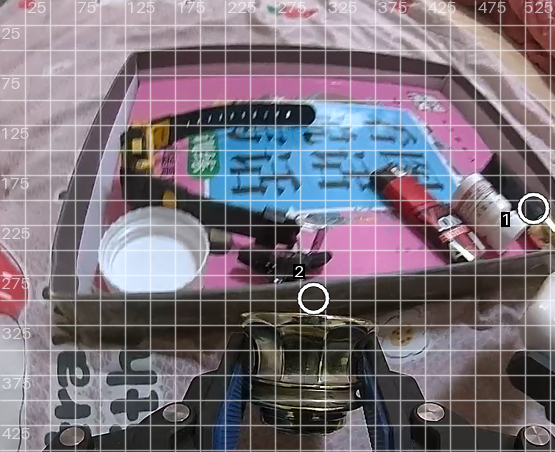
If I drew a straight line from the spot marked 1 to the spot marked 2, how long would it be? 0.166 m
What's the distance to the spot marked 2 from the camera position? 0.140 m
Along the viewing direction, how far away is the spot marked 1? 0.190 m
